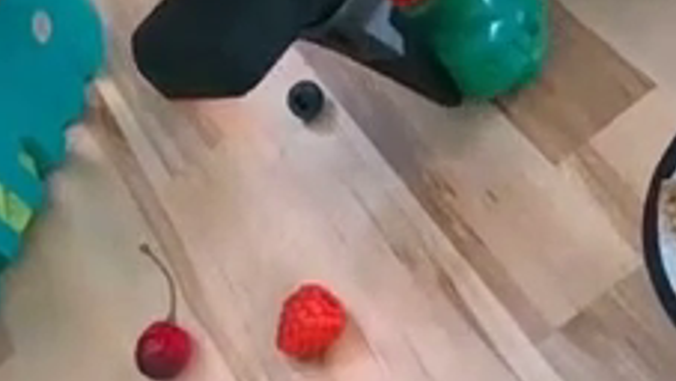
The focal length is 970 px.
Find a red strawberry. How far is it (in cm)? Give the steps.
Location: (314, 314)
Opposite edges: (283, 352), (332, 296)
Size in the image = sqrt((332 - 283)^2 + (352 - 296)^2) = 74 px
Real size ≈ 2.7 cm
Distance from the camera = focal length * real size / size in the image = 970 * 2.7 / 74 = 35.4 cm
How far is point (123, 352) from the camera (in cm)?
40.2
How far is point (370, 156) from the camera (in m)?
0.379
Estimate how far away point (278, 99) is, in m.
0.415
